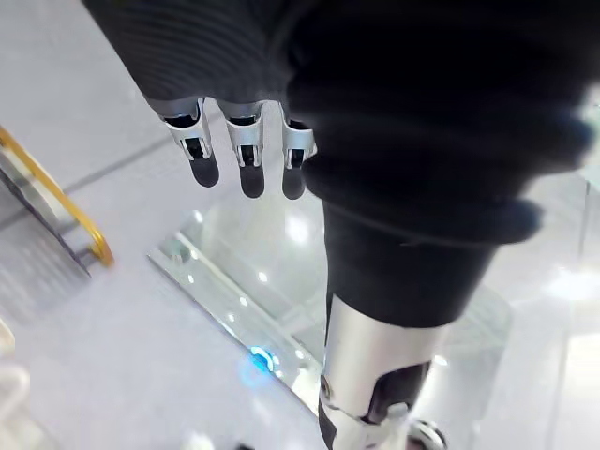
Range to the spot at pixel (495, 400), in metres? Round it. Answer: 0.69
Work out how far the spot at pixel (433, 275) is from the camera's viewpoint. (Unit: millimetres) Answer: 66
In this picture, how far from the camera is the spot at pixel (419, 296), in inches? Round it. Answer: 3
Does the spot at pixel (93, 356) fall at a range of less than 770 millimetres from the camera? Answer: yes
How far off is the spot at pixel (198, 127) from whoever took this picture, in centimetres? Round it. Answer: 14
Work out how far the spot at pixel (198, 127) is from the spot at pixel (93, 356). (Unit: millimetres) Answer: 450
